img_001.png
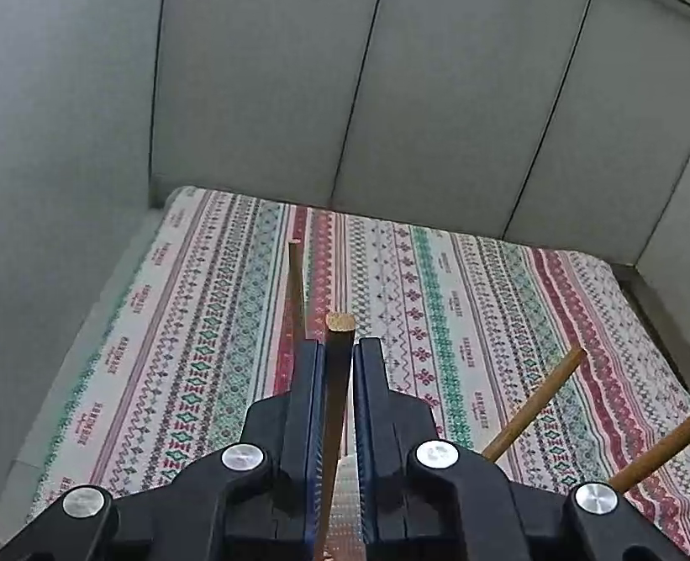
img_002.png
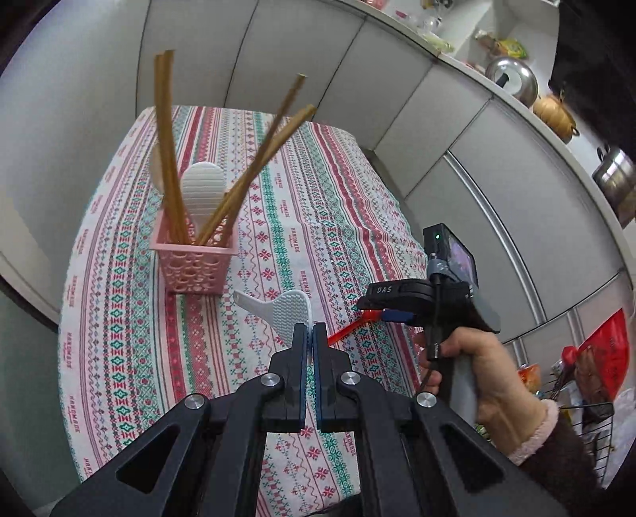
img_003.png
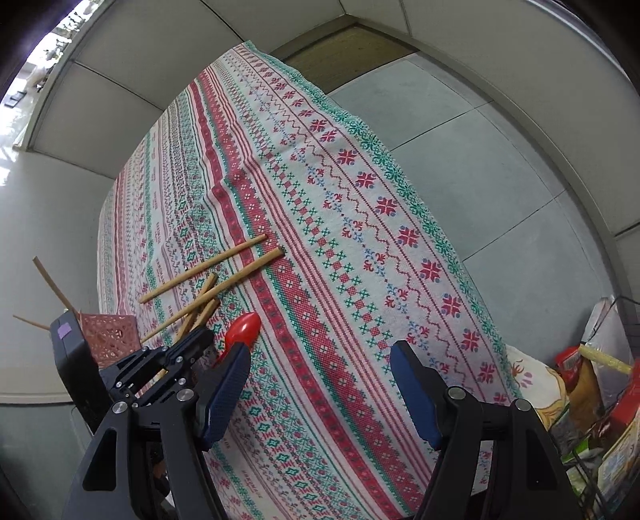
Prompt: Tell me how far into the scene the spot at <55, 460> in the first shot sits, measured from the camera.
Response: 30.3 centimeters

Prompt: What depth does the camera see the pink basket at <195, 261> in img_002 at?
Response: 20.3 centimeters

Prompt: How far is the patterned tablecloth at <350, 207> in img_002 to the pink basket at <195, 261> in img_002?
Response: 33.6 centimeters

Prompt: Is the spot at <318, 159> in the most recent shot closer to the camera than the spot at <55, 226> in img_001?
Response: Yes

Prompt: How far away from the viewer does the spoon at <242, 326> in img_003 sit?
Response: 20.8 centimeters

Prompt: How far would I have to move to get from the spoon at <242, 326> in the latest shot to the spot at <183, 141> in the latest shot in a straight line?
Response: 33.4 centimeters

